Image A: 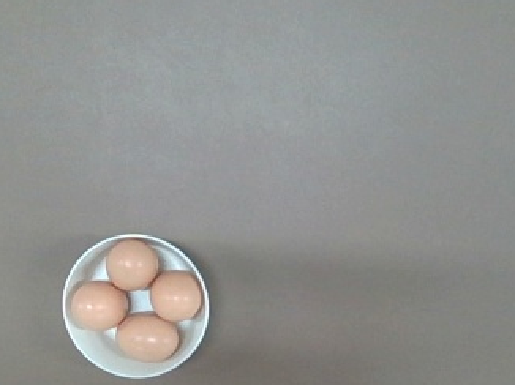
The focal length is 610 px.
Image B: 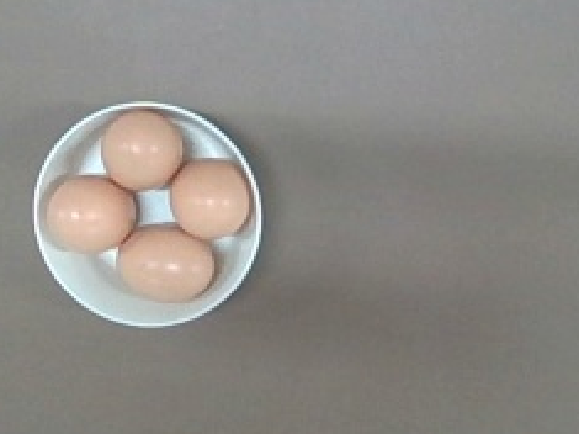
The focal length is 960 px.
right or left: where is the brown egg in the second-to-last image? left
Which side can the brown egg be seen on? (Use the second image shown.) left
